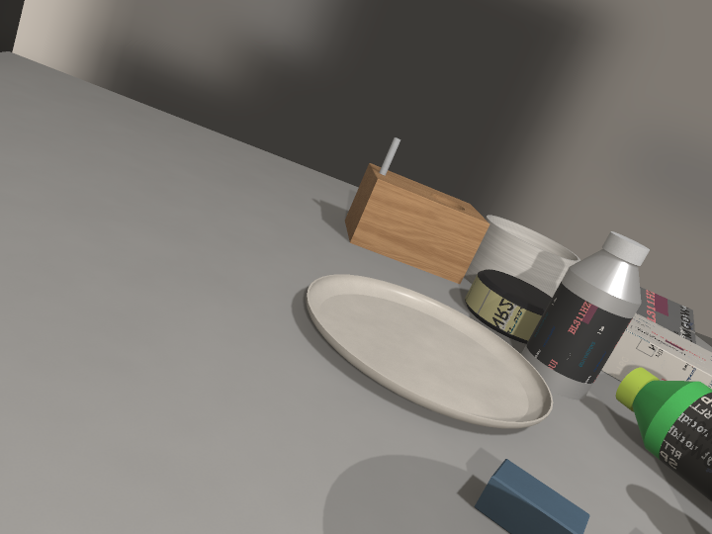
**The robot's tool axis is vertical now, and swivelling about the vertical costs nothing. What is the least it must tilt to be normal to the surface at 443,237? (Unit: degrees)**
90

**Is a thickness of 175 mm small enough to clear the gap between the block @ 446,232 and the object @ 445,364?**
No

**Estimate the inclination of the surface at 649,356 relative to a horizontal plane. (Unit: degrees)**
90

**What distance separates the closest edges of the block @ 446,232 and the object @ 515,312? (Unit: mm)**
33

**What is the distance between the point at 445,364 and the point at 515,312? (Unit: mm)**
137

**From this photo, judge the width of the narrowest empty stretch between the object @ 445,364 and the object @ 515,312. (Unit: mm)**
46

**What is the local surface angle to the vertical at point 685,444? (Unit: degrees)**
4

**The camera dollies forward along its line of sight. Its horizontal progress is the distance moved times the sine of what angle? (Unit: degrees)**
73

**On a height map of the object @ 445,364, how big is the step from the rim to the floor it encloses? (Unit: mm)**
10

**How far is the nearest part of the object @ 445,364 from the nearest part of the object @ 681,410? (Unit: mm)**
56

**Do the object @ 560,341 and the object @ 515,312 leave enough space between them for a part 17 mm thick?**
Yes

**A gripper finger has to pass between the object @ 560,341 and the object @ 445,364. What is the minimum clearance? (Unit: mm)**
11

